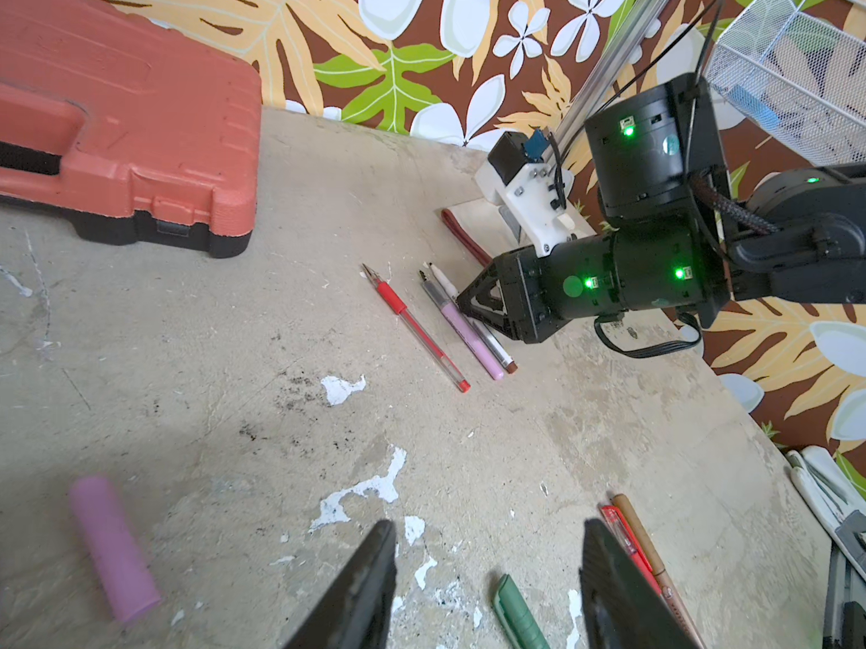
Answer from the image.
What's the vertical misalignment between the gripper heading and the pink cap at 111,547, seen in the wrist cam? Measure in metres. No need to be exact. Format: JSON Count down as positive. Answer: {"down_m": 0.06}
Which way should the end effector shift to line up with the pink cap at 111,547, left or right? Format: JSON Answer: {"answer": "left"}
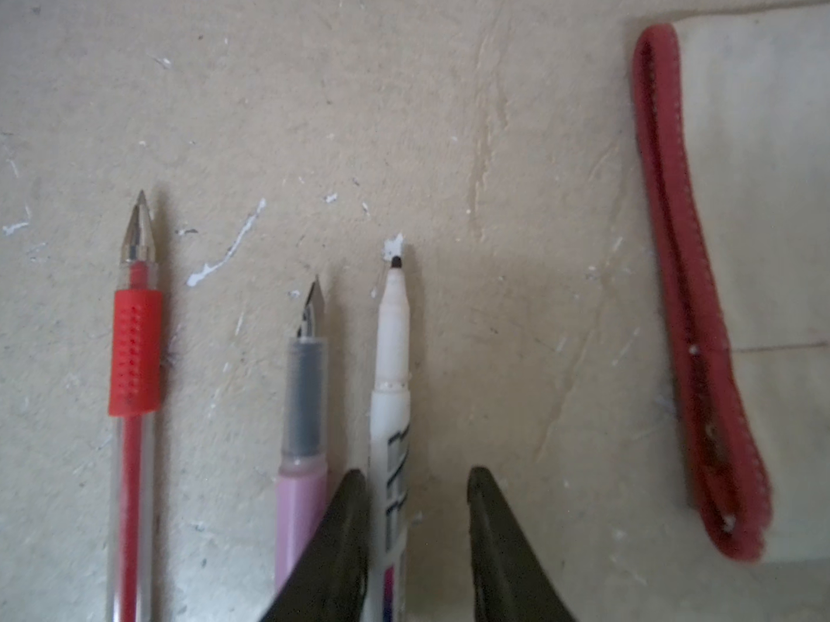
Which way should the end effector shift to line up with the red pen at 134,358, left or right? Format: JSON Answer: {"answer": "left"}
